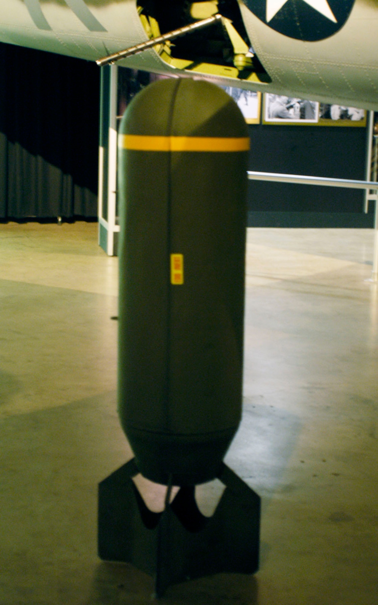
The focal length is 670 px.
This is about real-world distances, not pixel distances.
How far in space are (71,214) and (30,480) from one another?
7010mm

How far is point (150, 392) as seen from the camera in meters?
1.73

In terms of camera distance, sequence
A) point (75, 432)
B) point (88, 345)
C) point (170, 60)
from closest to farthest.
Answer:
point (75, 432), point (88, 345), point (170, 60)

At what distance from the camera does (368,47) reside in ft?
10.3

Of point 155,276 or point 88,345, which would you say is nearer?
point 155,276

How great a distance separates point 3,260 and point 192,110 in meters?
4.93

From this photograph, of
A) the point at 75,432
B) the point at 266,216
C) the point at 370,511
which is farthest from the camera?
the point at 266,216

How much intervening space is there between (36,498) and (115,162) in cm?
444

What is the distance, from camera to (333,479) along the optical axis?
2.38m

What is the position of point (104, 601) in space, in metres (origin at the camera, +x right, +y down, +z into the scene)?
(-0.22, 0.76, 1.72)

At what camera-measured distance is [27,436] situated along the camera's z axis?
105 inches

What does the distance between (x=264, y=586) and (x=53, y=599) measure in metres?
0.56

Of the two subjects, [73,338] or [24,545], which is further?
[73,338]

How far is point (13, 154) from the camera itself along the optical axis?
8.55 metres

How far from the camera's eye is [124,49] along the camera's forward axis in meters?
4.31

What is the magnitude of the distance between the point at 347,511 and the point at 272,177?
402 cm

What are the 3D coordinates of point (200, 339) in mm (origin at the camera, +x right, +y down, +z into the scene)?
(28, 93, 1699)

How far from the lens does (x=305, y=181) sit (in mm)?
5539

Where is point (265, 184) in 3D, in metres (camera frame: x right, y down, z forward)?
(1.04, -1.59, 9.12)

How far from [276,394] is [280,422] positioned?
13.8 inches

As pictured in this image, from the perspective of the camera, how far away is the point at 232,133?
5.42 feet

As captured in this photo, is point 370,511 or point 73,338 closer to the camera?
point 370,511

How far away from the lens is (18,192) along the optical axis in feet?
28.2
